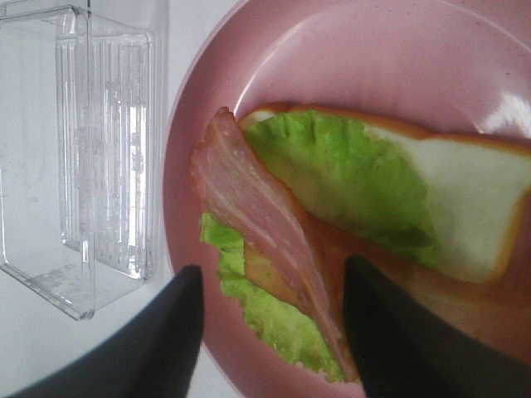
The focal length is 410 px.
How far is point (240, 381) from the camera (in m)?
0.209
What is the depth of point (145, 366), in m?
0.071
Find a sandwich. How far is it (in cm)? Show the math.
Location: (304, 186)
Edge pixels: (206, 242), (518, 242)
Span in pixels = 518 - 206 = 312 px
True span: about 13.3 cm
Distance = focal length * true span / span in pixels = 410 * 13.3 / 312 = 17.5 cm
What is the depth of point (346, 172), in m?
0.163
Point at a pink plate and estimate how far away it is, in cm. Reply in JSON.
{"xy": [440, 65], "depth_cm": 15.7}
